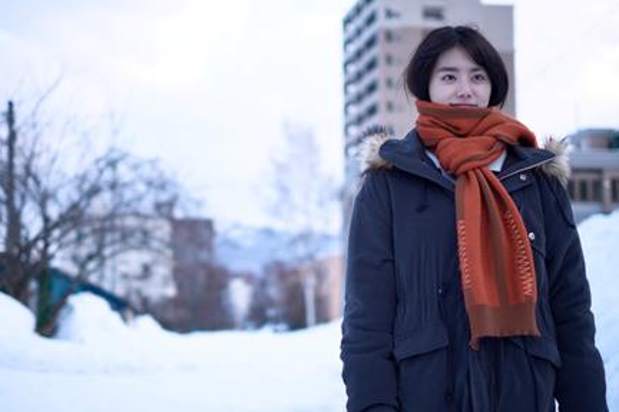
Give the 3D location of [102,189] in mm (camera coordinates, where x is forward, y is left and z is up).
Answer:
(16689, 5941, 470)

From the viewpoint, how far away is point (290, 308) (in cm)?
3977

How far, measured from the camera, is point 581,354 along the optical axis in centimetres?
196

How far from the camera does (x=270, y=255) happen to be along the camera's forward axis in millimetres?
27943

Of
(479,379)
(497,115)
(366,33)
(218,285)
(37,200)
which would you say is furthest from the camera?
(366,33)

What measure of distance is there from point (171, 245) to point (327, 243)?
31.3 ft

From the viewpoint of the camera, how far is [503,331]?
180 centimetres

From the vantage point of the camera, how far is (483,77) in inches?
88.6

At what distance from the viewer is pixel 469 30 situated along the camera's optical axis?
2.25 m

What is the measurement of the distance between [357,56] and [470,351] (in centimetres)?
5200

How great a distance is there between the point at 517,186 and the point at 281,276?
35.8 metres

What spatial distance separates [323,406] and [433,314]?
184 inches

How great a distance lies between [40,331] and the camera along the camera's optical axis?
55.5 ft

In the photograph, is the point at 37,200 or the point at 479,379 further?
the point at 37,200

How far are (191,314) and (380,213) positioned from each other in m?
38.7

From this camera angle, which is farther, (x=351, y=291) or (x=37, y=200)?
(x=37, y=200)

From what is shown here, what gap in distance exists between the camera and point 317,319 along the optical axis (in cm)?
3642

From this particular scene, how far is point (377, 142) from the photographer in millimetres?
2159

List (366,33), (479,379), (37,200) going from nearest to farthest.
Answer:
(479,379) → (37,200) → (366,33)

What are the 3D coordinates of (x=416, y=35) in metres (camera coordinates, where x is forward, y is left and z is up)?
(44.20, -7.98, 12.78)

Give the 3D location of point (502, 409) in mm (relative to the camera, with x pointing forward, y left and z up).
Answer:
(1804, -600, -635)

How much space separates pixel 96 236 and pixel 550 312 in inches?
669

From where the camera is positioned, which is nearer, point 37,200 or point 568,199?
point 568,199
